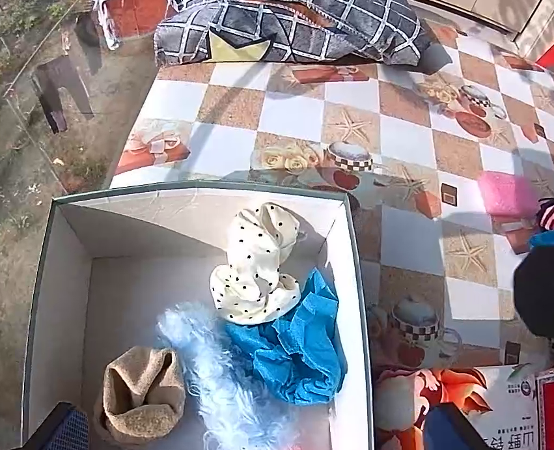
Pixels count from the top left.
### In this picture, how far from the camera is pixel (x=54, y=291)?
The depth is 237 millimetres.

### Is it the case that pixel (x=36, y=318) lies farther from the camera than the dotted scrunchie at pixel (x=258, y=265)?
Nope

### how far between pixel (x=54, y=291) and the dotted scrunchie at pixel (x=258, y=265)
approx 140 millimetres

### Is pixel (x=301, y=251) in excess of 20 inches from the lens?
Nope

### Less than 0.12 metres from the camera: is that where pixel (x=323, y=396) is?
Nope

